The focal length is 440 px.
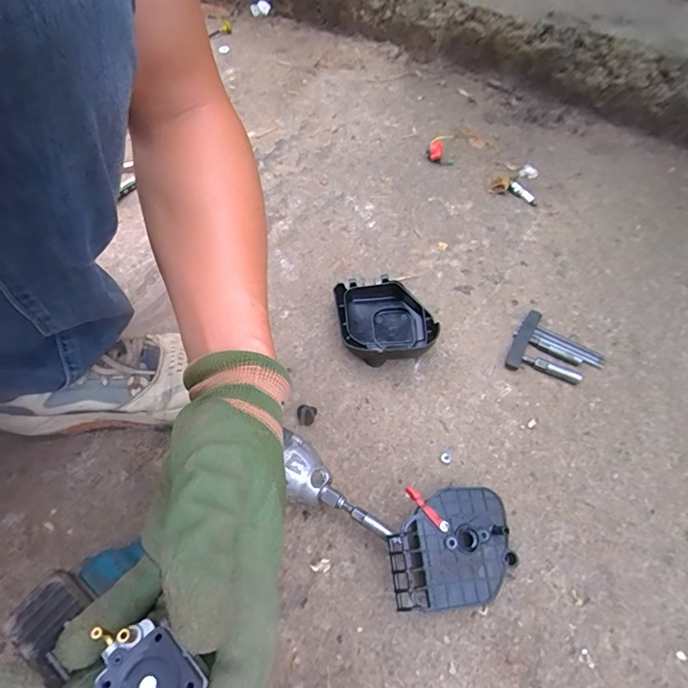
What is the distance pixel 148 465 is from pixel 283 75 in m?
0.830

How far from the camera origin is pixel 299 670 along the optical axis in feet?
1.174

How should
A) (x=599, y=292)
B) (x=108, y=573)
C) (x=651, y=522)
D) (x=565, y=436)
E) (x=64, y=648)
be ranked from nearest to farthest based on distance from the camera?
(x=64, y=648)
(x=108, y=573)
(x=651, y=522)
(x=565, y=436)
(x=599, y=292)

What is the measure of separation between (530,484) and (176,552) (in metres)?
0.377

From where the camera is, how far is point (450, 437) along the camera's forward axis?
0.464m

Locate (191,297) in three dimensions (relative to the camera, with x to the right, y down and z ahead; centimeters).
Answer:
(-9.2, -2.8, 26.8)

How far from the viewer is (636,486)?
1.397 ft

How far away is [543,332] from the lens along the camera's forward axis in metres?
0.526

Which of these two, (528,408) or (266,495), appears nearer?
(266,495)

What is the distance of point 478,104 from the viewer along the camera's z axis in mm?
840

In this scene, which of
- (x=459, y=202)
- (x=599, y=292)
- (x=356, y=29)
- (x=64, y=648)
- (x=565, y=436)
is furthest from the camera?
(x=356, y=29)

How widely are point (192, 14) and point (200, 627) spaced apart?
12.64 inches

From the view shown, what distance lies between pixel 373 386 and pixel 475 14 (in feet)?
2.566

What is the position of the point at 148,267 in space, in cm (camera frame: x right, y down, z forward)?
(-28.8, -11.2, 65.4)

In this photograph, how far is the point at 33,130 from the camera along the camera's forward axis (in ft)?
0.638

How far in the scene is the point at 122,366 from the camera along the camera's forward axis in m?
0.432

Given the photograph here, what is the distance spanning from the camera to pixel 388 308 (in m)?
0.555

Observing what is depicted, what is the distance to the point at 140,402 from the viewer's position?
0.449 metres

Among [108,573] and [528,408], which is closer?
[108,573]

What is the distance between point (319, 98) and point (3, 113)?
788 mm

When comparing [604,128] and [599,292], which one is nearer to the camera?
[599,292]

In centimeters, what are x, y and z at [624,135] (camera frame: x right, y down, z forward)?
(44.9, -33.4, 71.1)

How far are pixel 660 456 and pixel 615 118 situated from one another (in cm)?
56.3
